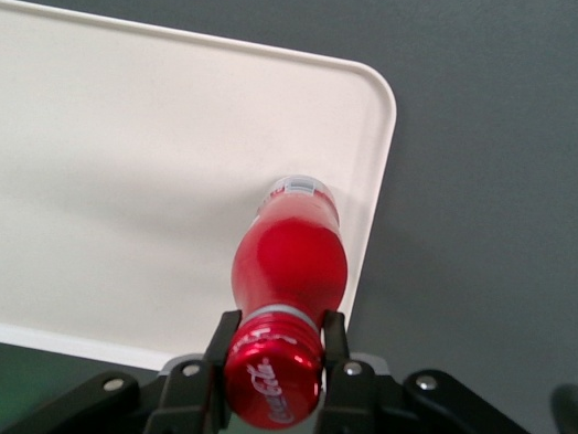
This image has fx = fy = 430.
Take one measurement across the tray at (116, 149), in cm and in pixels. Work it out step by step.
True size ~ 25.9 cm
Edge pixels: (115, 362), (175, 30)
Size in the image = sqrt((175 - 115)**2 + (362 - 30)**2) = 337 px
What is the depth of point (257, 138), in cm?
29.6
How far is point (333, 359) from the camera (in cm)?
11.5
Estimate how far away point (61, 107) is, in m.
0.293
